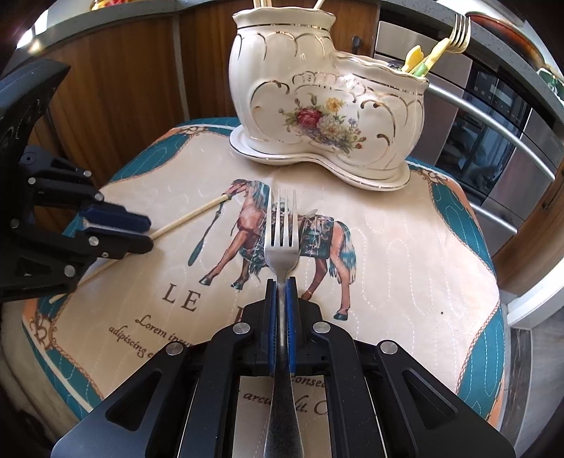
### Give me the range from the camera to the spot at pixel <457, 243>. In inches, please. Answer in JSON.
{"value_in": 6.1}

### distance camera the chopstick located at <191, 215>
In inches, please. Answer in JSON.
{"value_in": 6.6}

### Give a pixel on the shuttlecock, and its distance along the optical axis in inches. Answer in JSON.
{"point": null, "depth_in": null}

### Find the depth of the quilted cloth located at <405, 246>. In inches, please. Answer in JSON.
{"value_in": 6.0}

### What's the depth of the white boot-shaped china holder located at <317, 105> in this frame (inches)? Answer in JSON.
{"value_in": 5.6}

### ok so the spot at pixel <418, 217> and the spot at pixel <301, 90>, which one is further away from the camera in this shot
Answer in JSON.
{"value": "spot at pixel <418, 217>"}

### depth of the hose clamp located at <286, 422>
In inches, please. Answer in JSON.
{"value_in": null}

